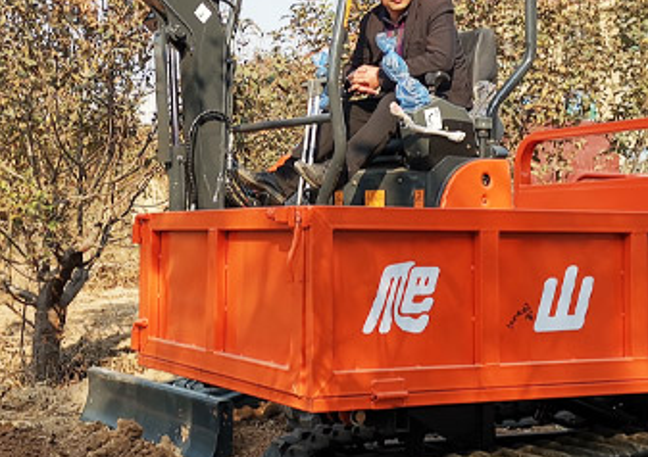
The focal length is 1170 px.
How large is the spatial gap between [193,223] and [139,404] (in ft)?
2.92

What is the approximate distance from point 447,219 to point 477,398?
0.65 meters

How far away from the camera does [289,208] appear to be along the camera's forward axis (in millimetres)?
4000

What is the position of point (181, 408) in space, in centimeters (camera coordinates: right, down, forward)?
(-59, 74, 487)

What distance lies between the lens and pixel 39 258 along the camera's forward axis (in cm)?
823

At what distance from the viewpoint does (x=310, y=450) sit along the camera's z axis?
494 cm

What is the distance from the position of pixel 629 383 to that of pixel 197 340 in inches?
69.6

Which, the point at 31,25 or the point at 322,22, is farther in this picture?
the point at 322,22

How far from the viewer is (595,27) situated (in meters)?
9.69

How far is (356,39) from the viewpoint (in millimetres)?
5754

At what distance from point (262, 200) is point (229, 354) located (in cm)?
122

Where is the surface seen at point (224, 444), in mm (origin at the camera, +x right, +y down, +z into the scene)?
(-390, 846, 4616)

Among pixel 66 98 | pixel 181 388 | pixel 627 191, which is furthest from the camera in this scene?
pixel 66 98

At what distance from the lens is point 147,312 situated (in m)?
5.37

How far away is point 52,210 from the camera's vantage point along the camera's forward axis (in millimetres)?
7921

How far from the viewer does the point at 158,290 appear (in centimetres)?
530

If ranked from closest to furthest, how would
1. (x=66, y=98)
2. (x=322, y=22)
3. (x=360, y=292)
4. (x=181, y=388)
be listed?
1. (x=360, y=292)
2. (x=181, y=388)
3. (x=66, y=98)
4. (x=322, y=22)

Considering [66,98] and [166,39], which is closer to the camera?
[166,39]

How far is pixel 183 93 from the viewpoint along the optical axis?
5.86m

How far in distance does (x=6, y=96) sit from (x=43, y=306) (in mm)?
1580

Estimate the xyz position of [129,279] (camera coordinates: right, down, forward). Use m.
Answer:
(-2.47, 0.65, 15.05)

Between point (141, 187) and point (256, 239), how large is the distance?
401cm

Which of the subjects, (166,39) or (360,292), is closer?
(360,292)
